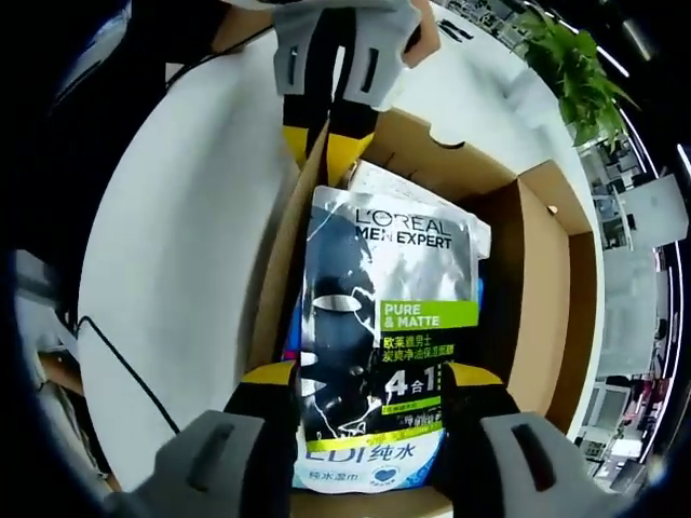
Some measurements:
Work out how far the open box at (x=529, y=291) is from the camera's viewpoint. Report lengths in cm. 13.8 cm
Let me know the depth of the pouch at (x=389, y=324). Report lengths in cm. 12.8 cm
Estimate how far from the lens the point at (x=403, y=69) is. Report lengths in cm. 8.3 cm
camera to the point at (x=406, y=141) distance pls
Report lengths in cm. 15.2 cm
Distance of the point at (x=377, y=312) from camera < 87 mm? no
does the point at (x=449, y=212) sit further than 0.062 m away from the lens yes
